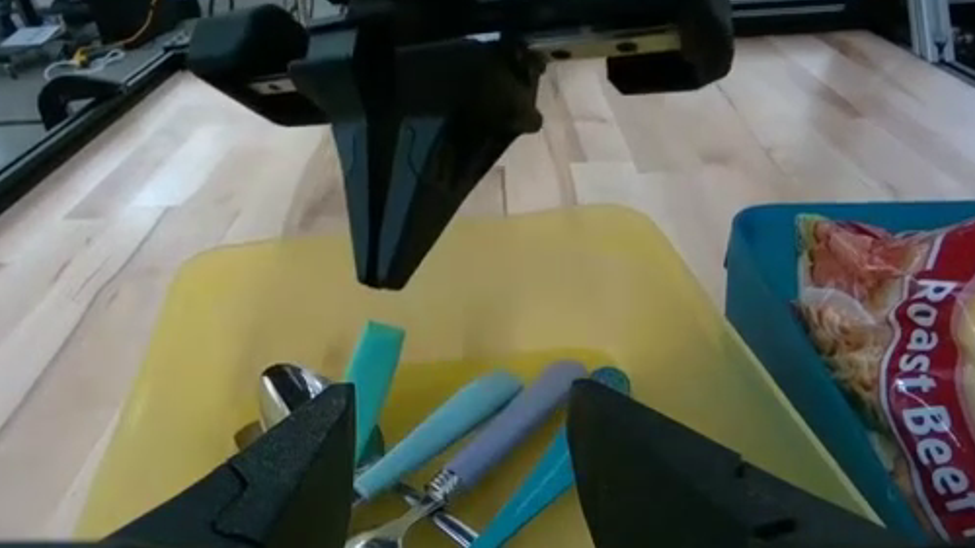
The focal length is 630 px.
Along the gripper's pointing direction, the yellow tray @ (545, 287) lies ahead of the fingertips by 15 centimeters.
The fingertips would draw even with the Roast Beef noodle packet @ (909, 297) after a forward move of 7 centimeters.
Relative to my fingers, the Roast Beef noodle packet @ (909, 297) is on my right.
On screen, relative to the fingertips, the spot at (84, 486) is lower.
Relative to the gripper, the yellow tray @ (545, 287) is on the right.
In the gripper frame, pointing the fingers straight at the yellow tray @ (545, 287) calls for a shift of 5 centimeters to the right and 3 centimeters down.
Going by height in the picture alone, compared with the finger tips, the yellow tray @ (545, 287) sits higher.
